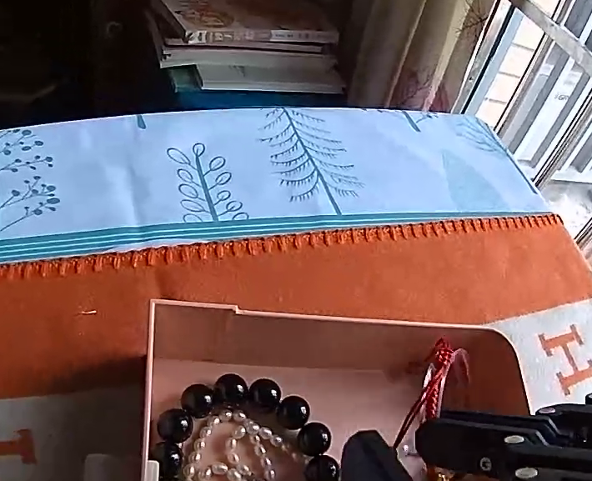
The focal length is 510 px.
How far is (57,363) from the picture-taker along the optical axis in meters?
0.211

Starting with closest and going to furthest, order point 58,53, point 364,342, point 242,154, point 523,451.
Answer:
point 523,451, point 364,342, point 242,154, point 58,53

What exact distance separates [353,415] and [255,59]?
58.1cm

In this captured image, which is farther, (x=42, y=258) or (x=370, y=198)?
(x=370, y=198)

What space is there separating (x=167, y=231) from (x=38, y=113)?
2.956 ft

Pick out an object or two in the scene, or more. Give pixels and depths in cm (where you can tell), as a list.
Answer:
- pink tray [323,334]: 22.1 cm
- red string bracelet [435,382]
- black bead bracelet [177,426]
- pearl strand [239,469]

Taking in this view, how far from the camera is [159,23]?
0.691 metres

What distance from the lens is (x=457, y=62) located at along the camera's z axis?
0.592 meters

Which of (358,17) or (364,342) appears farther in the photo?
(358,17)

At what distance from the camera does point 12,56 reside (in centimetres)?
102.3

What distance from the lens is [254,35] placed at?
66.8 centimetres

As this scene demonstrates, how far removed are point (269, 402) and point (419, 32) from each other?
1.728 ft

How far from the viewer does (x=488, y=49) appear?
82.8 cm

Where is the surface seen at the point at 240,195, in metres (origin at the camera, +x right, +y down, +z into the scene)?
(-0.033, -0.027, 0.312)

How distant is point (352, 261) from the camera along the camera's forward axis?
299 mm

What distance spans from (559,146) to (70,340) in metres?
0.711

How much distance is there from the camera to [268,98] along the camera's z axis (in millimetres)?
721

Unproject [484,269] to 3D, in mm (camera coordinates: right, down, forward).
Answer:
(128, 16, 329)
